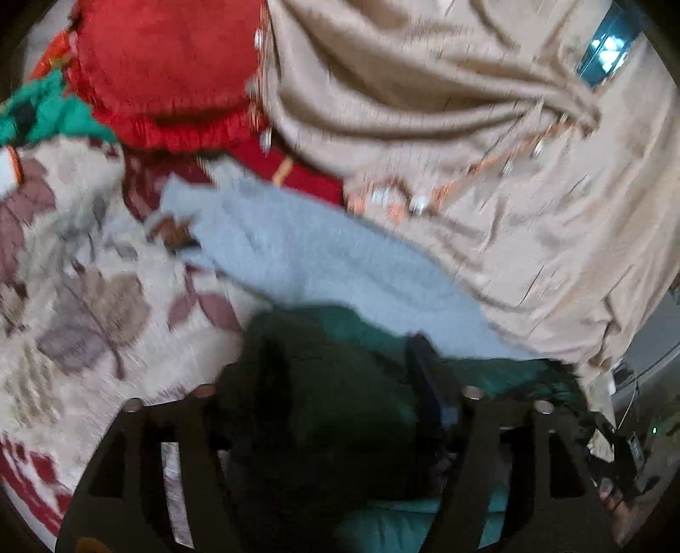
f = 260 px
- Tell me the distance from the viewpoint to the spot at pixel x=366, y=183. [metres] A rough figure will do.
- Approx. 0.34 m
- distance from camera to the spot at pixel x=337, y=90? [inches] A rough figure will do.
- Approx. 12 in
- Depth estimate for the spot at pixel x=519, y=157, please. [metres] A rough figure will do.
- Approx. 0.33 m
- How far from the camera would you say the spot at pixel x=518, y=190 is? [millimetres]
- Approx. 361 mm
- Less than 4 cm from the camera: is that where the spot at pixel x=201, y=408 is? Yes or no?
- No
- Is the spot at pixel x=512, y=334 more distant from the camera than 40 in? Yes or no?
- No
